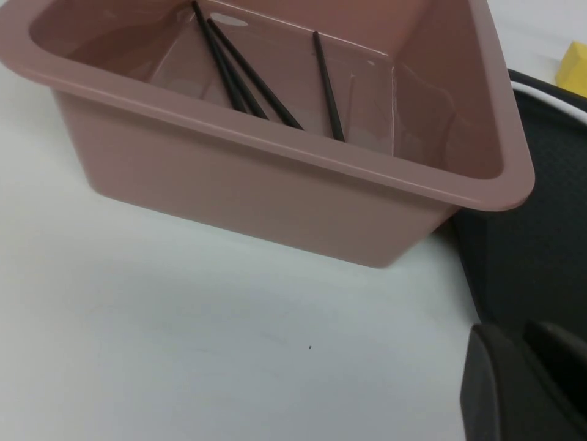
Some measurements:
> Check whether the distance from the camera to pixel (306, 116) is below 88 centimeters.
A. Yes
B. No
A
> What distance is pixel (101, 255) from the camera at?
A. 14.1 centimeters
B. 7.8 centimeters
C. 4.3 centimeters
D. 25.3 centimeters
D
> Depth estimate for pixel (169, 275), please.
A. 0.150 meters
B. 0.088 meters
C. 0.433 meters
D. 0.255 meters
D
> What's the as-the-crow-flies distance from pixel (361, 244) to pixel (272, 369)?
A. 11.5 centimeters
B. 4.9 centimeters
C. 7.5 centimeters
C
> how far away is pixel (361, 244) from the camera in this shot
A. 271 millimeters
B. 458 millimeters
A
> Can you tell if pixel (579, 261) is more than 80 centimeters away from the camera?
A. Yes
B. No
B
